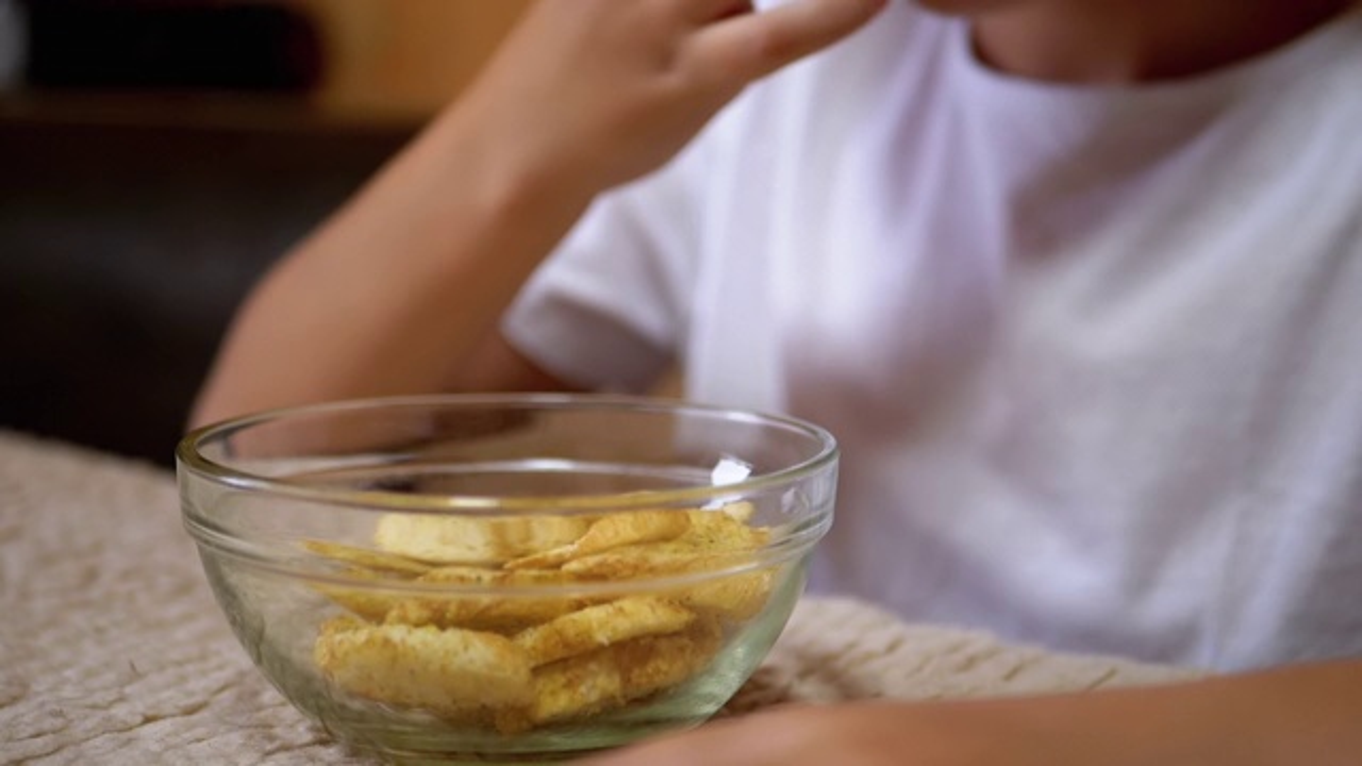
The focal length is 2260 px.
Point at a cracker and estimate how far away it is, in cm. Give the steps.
Location: (426, 667)
Edge pixels: (313, 652), (530, 681)
Size in the image = sqrt((530 - 313)^2 + (681 - 652)^2) = 219 px
Real size: about 4.4 cm
Distance from the camera = focal length * real size / size in the image = 2260 * 4.4 / 219 = 45.4 cm
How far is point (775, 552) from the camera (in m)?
0.488
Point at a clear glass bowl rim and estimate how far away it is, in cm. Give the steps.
Location: (488, 503)
Edge pixels: (175, 452), (833, 452)
Size in the image = 833 - 175 = 658 px
Real size: about 14.1 cm
Distance from the camera = focal length * real size / size in the image = 2260 * 14.1 / 658 = 48.4 cm
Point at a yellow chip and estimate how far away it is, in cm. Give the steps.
Location: (613, 677)
Edge pixels: (496, 720), (720, 637)
Size in the image = sqrt((720 - 496)^2 + (720 - 637)^2) = 239 px
Real size: about 4.9 cm
Distance from the camera = focal length * real size / size in the image = 2260 * 4.9 / 239 = 46.3 cm
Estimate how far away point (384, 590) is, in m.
0.469
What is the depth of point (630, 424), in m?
0.603
